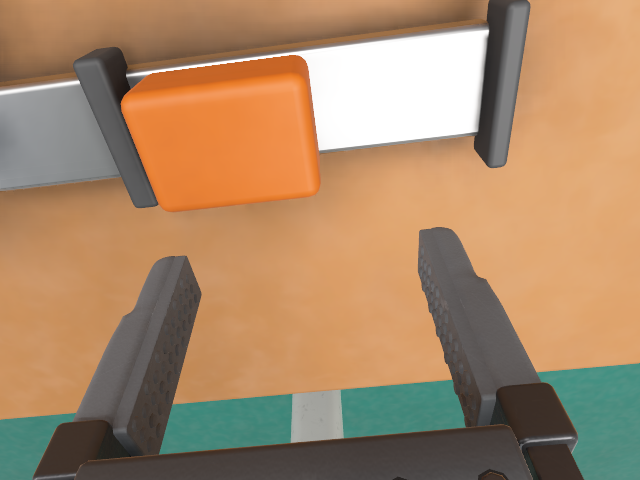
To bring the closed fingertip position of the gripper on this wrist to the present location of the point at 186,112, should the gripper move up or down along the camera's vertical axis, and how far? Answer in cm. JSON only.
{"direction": "up", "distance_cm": 5.7}

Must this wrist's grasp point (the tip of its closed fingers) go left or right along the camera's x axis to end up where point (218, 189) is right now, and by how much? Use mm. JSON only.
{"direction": "left", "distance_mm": 40}

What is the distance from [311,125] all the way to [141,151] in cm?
7.1

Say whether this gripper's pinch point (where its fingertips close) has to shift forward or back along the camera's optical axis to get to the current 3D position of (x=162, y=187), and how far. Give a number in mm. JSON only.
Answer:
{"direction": "forward", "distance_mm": 53}

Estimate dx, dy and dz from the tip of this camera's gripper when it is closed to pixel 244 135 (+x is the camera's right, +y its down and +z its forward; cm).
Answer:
(-2.6, -4.9, 4.0)

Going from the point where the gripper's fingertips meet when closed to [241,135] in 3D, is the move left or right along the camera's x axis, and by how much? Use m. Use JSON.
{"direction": "left", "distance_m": 0.027}

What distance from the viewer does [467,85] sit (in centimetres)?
20.6

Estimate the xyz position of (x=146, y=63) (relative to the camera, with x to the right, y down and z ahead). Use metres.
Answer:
(-0.085, -0.086, 0.207)

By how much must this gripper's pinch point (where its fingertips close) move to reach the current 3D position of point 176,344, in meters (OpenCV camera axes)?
(-0.033, 0.021, -0.018)

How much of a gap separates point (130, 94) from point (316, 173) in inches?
3.14

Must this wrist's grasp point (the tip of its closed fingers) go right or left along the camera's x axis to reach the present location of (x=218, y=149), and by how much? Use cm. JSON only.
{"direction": "left", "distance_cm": 3.7}

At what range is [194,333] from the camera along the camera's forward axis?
343mm

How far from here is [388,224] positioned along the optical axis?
0.28m

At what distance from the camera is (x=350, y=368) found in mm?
373

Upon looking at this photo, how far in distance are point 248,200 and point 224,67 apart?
0.06 m

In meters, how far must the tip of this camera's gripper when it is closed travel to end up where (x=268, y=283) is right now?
0.19

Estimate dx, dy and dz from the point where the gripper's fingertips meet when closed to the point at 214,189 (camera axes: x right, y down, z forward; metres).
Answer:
(-0.042, -0.029, 0.054)

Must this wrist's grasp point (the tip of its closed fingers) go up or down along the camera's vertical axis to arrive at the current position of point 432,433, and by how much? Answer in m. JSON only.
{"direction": "down", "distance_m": 0.023}

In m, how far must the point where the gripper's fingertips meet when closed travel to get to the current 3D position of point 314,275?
0.18

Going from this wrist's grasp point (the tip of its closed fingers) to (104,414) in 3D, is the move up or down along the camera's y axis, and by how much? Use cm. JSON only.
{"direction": "down", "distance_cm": 2.8}
